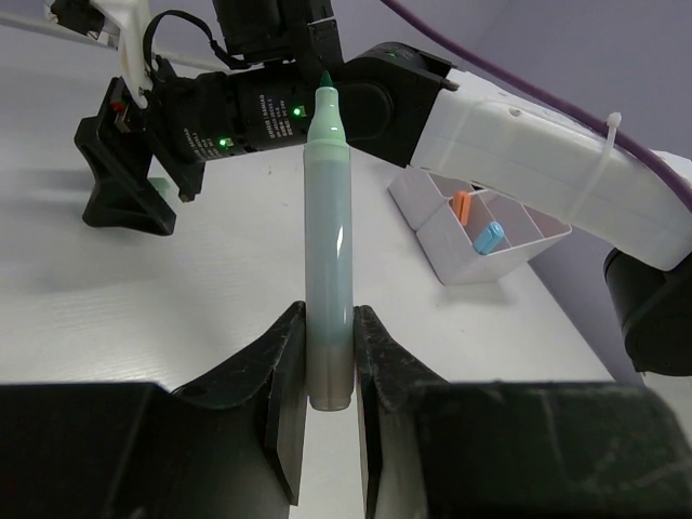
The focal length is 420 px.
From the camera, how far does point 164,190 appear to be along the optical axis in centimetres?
39.2

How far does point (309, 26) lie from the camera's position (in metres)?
0.248

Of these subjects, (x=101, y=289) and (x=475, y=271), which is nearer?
(x=101, y=289)

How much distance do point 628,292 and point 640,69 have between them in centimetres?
57.0

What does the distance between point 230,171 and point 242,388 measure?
43.6 centimetres

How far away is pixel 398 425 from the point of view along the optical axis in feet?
0.107

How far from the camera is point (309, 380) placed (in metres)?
0.091

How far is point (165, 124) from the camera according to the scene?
0.959 ft

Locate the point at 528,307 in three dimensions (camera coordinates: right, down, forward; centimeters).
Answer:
(28.2, 6.6, 66.4)

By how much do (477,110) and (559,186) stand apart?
0.071 m

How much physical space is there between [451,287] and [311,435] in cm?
50.5

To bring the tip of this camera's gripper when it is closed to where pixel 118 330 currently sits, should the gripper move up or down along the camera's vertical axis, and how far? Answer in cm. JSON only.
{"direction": "down", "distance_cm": 3.1}

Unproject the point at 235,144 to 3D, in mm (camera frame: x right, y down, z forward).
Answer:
(-81, -86, 298)

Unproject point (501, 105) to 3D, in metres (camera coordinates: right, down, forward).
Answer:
(0.091, -0.095, 0.250)

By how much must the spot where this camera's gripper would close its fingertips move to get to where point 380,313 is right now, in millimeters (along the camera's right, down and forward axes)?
(40, 36, 321)

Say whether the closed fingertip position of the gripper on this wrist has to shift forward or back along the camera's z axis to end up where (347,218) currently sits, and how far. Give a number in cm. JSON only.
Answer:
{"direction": "back", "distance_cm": 1.8}

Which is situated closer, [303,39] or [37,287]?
[303,39]

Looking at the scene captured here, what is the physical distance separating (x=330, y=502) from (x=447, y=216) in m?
0.374

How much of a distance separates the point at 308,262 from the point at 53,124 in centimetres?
38.2

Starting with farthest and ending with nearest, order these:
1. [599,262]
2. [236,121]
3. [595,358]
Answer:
[599,262]
[595,358]
[236,121]

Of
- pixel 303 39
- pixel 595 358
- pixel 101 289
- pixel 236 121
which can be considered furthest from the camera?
pixel 595 358

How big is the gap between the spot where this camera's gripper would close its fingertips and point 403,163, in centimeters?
15.5

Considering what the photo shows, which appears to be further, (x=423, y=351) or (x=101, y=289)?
(x=423, y=351)

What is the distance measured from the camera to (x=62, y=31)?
46.2cm

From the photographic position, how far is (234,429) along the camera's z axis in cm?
4.7

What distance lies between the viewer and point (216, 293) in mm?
370

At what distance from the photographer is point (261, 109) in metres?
0.280
